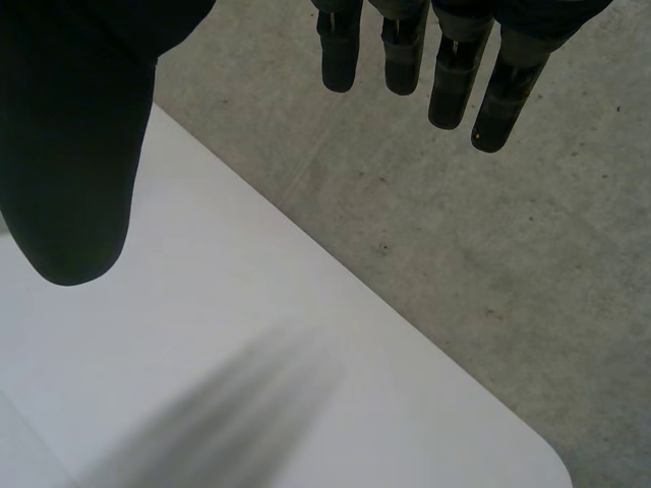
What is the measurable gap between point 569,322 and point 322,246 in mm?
422

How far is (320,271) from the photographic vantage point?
0.69m

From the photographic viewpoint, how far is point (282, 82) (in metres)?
0.73

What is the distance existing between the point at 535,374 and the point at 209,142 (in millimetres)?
733

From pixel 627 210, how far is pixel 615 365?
23.4 cm

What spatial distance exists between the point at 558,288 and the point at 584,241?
80 millimetres

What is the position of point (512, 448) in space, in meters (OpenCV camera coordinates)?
(0.287, 0.315, 0.600)

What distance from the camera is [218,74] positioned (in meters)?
0.78

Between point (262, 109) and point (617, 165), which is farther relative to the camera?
point (262, 109)

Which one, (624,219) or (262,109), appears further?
(262,109)

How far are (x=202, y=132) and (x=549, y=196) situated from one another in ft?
2.11

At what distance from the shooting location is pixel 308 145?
0.73m

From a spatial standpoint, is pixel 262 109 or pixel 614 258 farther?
pixel 262 109

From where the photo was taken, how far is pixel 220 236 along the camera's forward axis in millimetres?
608

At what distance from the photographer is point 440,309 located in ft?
2.27

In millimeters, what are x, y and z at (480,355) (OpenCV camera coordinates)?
(269, 195, 678)

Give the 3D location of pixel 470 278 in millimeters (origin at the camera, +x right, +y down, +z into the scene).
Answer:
(246, 62, 662)

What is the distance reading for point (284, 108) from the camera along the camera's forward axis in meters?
0.74

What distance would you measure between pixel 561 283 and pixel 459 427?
268mm

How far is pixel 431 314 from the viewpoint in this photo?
0.70 meters

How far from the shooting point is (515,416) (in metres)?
0.66
